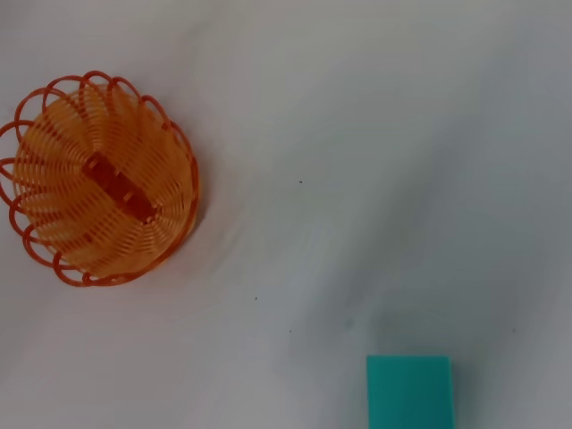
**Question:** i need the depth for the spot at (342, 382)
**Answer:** 33.6 centimetres

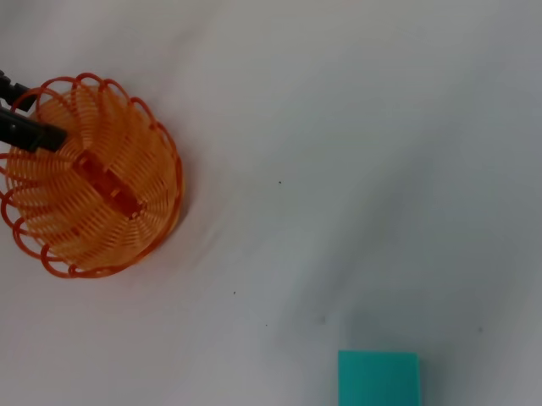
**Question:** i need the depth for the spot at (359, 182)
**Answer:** 35.0 centimetres

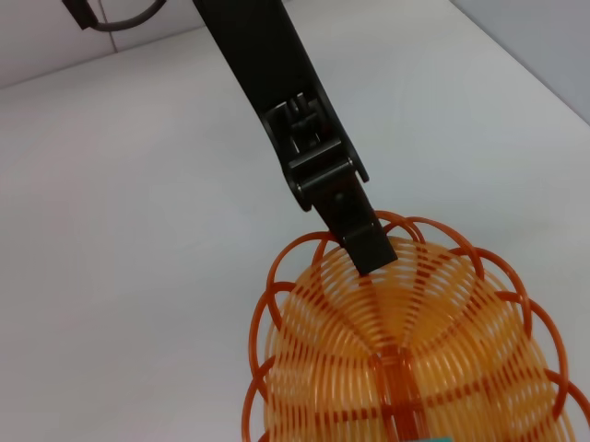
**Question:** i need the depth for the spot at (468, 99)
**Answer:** 55.0 centimetres

